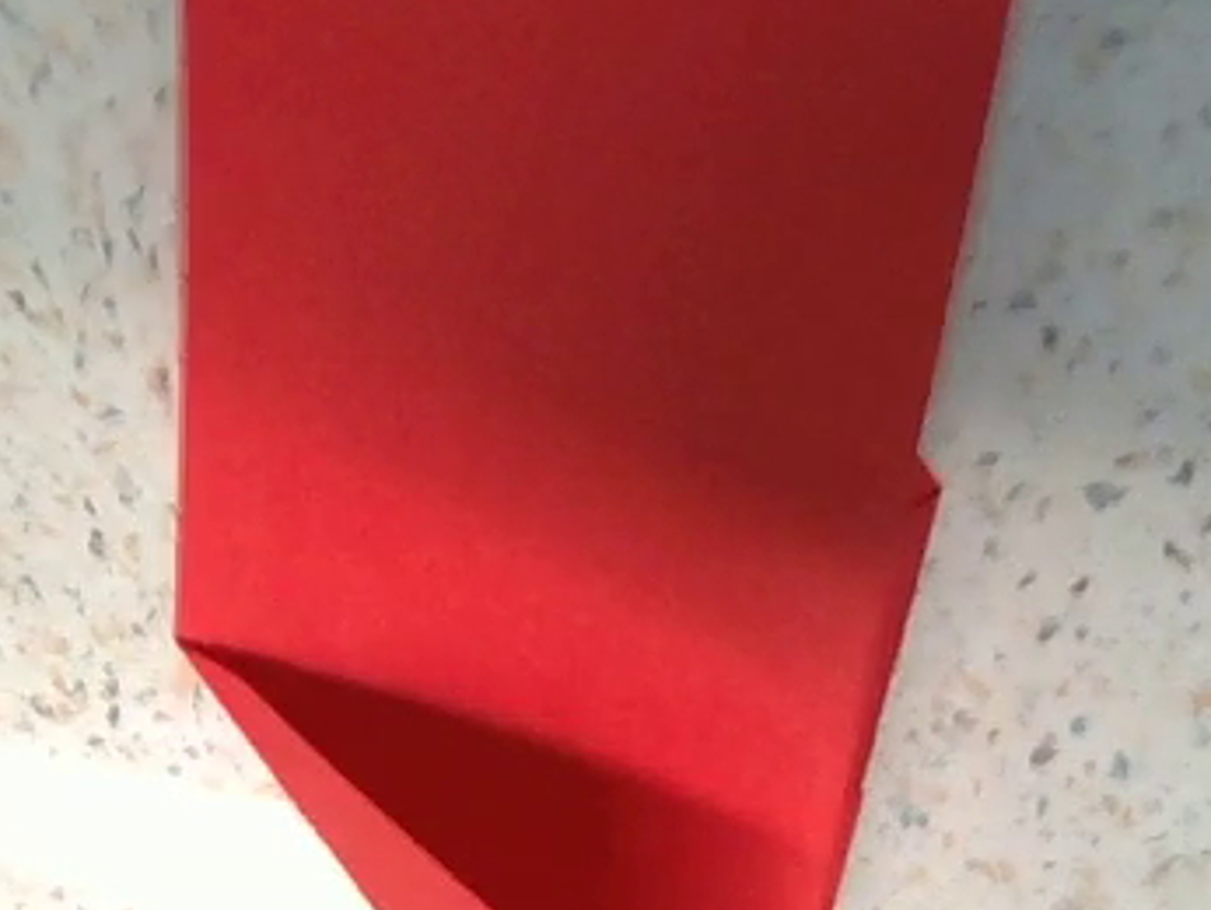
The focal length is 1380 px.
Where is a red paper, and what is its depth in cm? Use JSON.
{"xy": [575, 211], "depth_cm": 17.6}
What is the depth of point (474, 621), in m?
0.19
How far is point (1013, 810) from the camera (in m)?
0.18
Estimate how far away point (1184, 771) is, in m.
0.18
